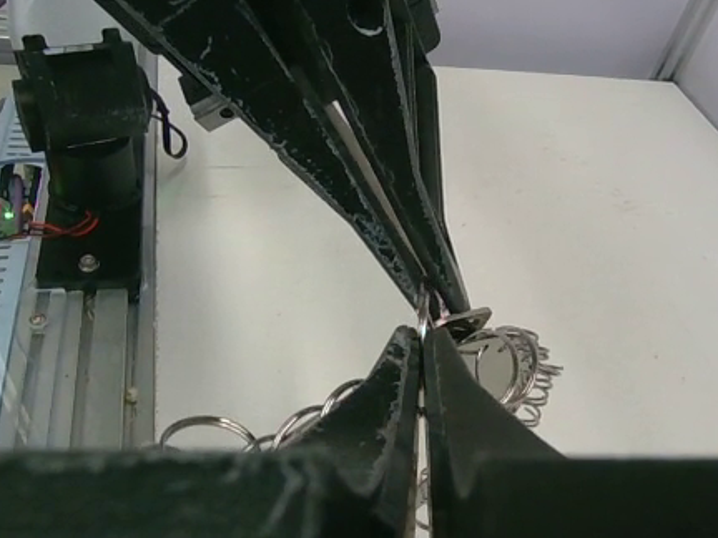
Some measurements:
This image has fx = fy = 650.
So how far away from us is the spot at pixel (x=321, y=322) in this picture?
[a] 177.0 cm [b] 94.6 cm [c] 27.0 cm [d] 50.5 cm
d
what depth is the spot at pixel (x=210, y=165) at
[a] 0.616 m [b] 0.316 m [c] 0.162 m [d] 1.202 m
a
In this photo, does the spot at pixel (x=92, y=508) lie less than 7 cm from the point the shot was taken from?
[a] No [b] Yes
b
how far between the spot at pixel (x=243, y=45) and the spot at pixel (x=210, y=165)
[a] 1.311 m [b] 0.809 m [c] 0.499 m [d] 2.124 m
c
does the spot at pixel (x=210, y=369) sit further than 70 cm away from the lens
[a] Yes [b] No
b
